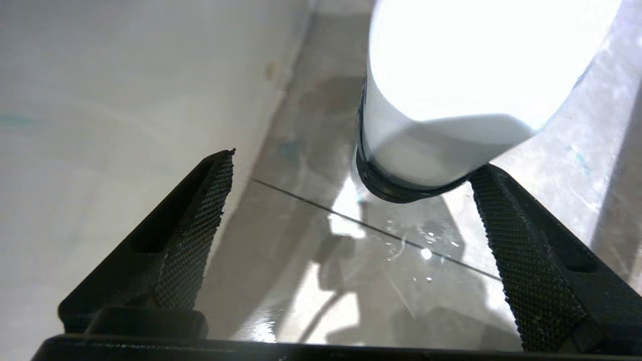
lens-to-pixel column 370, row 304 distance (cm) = 29.3
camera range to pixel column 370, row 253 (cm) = 29.8
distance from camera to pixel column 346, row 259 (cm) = 29.9
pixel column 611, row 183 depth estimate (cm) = 28.5
